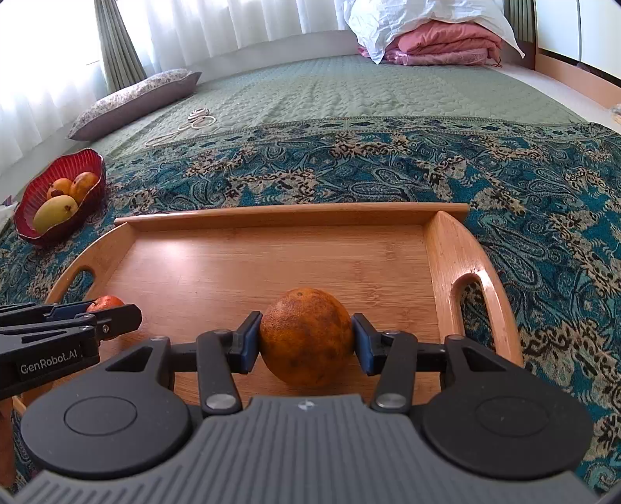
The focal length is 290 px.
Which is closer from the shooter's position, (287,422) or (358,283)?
(287,422)

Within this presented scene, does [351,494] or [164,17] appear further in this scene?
[164,17]

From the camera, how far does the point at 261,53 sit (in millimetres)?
1261

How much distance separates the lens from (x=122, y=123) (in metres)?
1.00

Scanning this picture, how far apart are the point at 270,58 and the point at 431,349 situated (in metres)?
1.61

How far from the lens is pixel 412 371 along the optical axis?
2.75 inches

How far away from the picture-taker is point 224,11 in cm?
106.7

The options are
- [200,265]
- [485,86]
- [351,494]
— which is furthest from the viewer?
[485,86]

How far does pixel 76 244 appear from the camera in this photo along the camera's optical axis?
1.049 ft

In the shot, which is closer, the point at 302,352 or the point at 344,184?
the point at 302,352

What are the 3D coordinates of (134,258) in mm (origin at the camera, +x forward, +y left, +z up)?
(265, 183, -7)

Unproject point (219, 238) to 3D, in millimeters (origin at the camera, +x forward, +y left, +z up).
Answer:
(263, 84, 12)

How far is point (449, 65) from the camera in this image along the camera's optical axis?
883 millimetres

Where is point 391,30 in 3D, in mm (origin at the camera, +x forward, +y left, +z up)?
(858, -316, 859)

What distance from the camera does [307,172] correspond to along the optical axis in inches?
13.57

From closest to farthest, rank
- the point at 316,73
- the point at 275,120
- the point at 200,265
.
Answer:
1. the point at 200,265
2. the point at 275,120
3. the point at 316,73

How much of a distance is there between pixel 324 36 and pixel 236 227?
1.41m

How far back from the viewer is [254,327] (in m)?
0.12

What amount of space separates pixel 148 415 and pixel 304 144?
0.41 metres

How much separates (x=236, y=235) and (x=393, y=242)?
5.45 inches

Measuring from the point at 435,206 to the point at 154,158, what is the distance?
516 millimetres

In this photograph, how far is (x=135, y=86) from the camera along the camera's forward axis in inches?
38.59

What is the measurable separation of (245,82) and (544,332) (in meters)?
1.24
